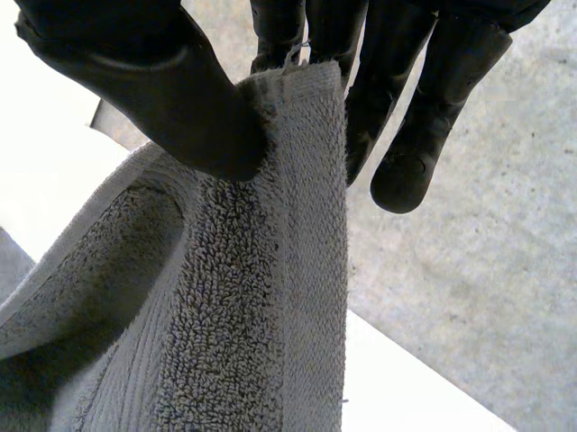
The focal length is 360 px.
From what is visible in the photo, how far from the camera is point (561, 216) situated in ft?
1.895

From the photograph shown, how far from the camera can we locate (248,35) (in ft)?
2.542

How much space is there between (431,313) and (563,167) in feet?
1.083

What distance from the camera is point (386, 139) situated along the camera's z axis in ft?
2.221

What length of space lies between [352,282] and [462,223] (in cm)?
23.1

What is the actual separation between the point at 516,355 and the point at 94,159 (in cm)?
89.8

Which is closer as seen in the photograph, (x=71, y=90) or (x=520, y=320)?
(x=520, y=320)

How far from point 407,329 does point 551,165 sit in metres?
0.378

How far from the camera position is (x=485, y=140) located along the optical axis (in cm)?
61.5

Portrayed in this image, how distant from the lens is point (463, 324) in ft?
2.101

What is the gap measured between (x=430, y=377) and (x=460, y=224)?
0.909 ft

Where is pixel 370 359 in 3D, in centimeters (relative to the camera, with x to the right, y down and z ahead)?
(14.3, 24.4, 59.0)

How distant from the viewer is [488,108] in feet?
2.004

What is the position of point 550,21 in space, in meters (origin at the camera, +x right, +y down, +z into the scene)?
(0.430, -0.312, 0.572)

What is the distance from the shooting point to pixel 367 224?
0.699 metres

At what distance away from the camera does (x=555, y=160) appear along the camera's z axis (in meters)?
0.577

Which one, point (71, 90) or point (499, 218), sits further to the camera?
point (71, 90)

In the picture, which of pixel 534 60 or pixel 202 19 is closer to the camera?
pixel 534 60

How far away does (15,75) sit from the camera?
0.762 metres

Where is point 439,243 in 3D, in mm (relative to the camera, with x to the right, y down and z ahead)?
(283, 56, 650)

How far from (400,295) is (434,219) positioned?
159mm
